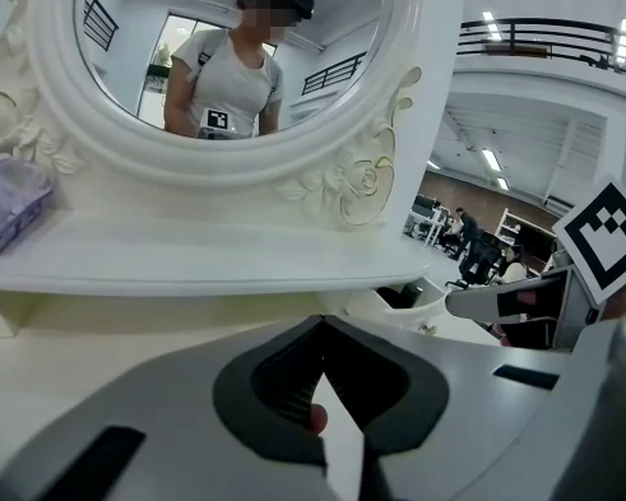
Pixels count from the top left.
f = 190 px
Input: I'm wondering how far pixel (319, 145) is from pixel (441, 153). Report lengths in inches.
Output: 188.5 in
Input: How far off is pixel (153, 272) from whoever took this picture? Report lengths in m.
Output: 0.123 m
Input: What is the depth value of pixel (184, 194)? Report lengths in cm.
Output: 18.8 cm
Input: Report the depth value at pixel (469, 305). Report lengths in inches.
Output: 5.9 in
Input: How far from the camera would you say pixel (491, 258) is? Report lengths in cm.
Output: 225.0 cm
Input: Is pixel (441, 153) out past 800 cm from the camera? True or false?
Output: false
